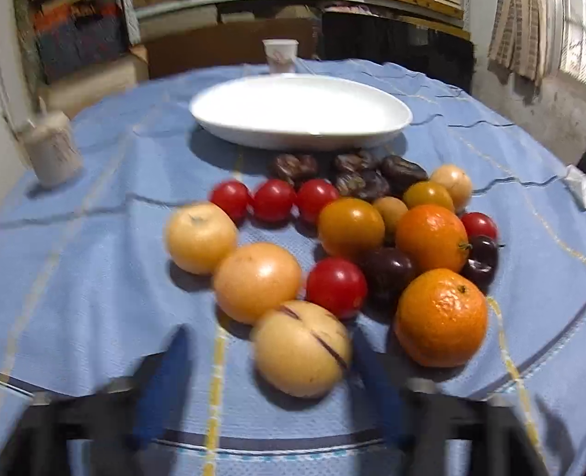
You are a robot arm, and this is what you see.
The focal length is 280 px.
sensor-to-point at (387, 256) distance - 134 mm
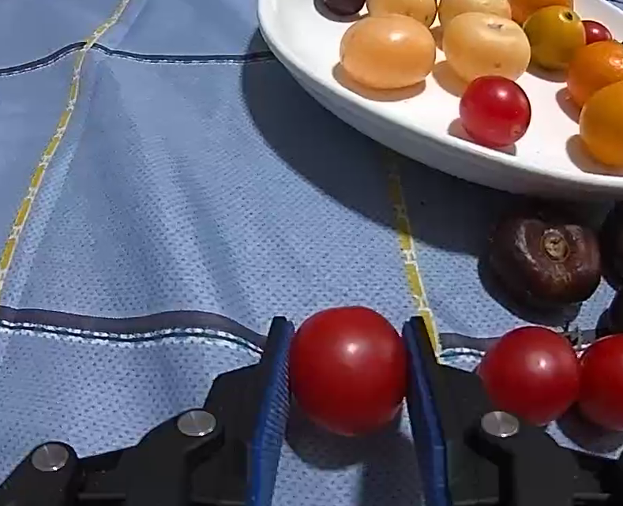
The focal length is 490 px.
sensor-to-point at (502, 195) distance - 189 mm
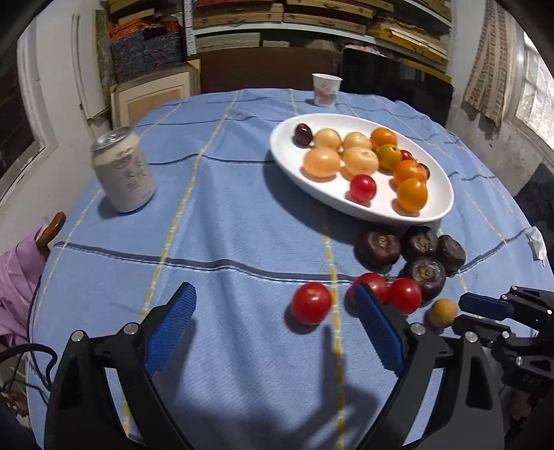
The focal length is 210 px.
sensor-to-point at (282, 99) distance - 492 mm
